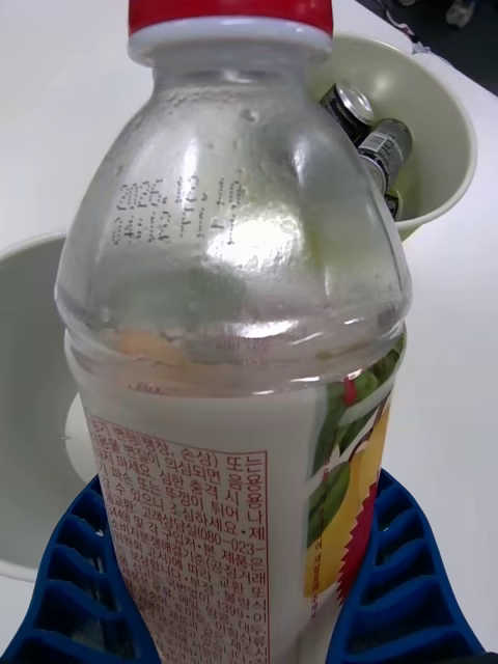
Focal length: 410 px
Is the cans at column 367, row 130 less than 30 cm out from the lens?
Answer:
no
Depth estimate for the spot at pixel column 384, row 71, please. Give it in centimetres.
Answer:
About 38.2 cm from the camera.
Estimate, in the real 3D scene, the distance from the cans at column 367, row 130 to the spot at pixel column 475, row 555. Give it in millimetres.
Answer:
Somewhere around 461 mm.
